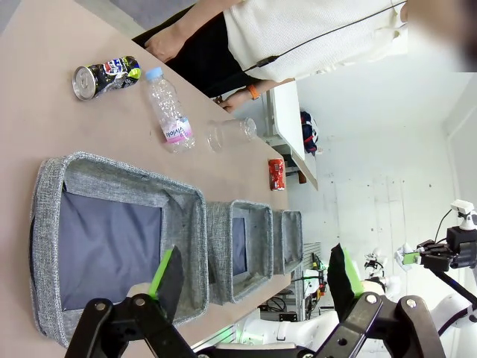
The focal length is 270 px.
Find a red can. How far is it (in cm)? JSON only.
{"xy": [276, 164], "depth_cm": 106.2}
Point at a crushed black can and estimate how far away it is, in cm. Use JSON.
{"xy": [93, 80], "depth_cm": 30.7}
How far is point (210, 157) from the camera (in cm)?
67.2
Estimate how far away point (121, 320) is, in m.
0.087
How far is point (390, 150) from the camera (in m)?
3.266
